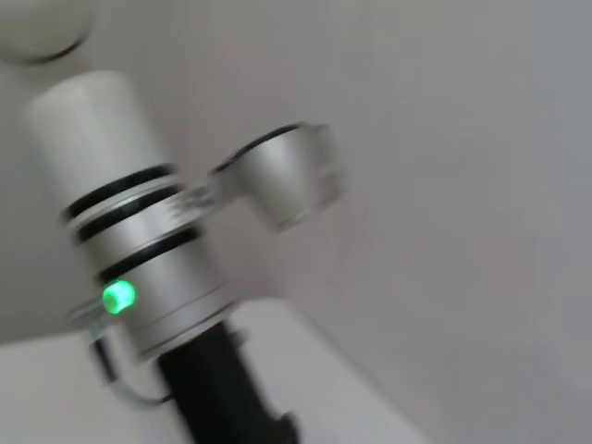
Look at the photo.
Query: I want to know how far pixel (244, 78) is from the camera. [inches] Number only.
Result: 31.2
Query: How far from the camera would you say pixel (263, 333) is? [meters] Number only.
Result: 0.782
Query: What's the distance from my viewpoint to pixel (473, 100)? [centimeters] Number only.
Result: 48.4
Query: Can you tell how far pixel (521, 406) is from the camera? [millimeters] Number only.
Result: 500
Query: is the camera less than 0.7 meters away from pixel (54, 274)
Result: Nope
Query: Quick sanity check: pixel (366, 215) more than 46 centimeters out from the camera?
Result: Yep
